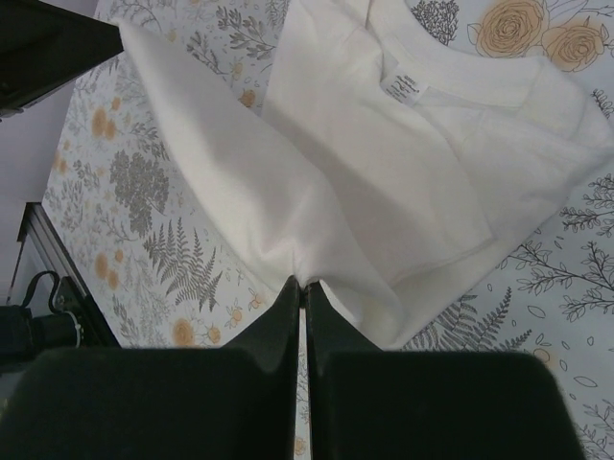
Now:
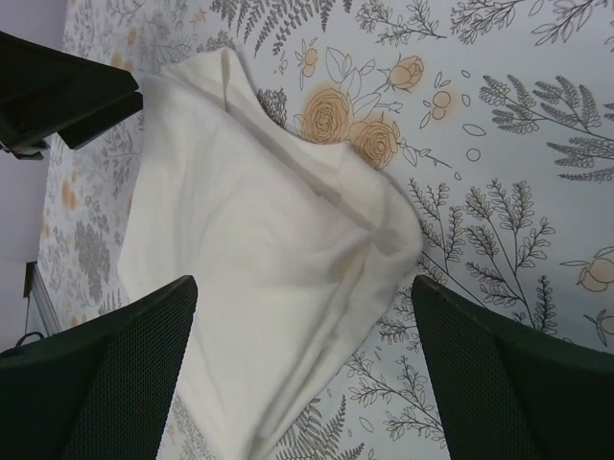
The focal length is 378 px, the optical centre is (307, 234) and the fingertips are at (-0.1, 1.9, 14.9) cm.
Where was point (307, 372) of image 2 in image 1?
[456, 264]
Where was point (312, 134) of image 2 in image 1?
[491, 42]
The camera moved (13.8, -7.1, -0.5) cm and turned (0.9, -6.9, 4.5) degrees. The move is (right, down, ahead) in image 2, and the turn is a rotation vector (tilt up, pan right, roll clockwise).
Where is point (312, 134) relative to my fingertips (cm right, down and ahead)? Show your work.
In image 1: (491, 42)
Lens distortion: small
Corrected for the turn = (491, 42) rotated by (-0.9, 6.9, -4.5) degrees = (532, 20)
Disparity in x = 532 − 312 = 220 px
Pixels from centre = 532 − 307 = 225 px
Depth = (focal length × move right − pixels from centre × move ahead) ÷ disparity = (378 × 13.8 − 225 × (-0.5)) ÷ 220 = (5216.4 − (-112.5)) ÷ 220 = 5328.9 ÷ 220 = 24.2 cm
Right of the camera = (x − centre x) × depth ÷ focal length = (312 − 307) × 24.2 ÷ 378 = 0.3 cm
Down from the camera = (y − centre y) × depth ÷ focal length = (134 − 234) × 24.2 ÷ 378 = -6.4 cm
Offset = (right, down, depth) − fingertips = (0.3, -6.4, 24.2) − (-0.1, 1.9, 14.9) = (0.4, -8.3, 9.3) cm
Would the fingertips close on that exact spot? no
